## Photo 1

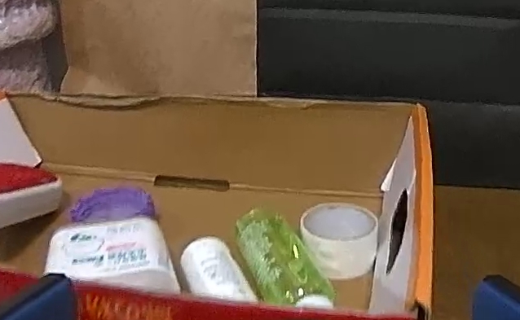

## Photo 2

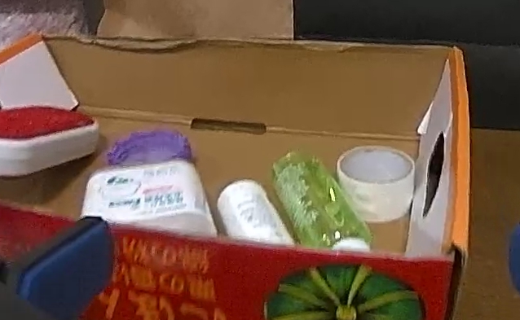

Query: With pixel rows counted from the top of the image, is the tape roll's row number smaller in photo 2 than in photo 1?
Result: yes
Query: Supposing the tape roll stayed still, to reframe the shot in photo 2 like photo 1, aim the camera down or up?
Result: up
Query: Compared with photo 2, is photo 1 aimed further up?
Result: yes
